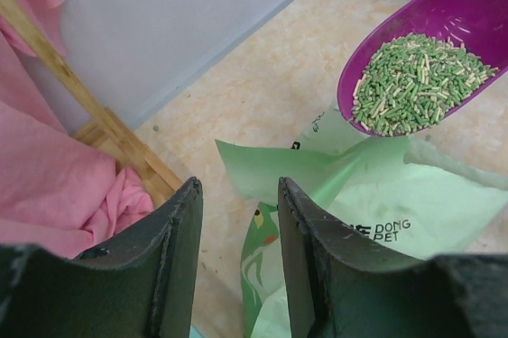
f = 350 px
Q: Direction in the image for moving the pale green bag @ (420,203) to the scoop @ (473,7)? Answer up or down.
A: up
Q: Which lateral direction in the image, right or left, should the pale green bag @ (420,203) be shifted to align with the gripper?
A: left
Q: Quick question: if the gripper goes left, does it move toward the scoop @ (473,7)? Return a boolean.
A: false
